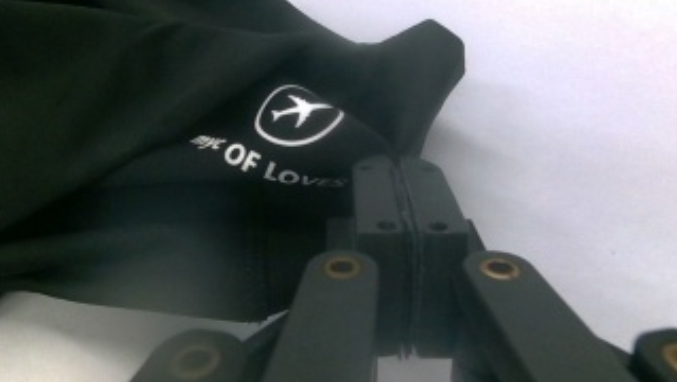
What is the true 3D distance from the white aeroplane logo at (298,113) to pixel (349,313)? 6.9 cm.
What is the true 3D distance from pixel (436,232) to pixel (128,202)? 8.0 cm.
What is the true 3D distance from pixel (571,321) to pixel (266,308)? 6.9 cm.
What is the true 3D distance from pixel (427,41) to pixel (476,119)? 3.7 cm.
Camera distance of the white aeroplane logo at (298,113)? 12.0 cm.
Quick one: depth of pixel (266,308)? 10.8 cm.
